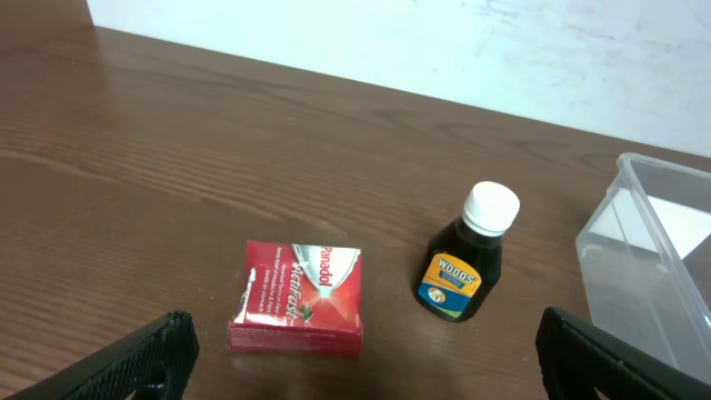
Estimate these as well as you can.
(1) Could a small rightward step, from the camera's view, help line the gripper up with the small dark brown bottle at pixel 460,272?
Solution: Yes.
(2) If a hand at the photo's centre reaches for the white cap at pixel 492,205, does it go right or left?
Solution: Right.
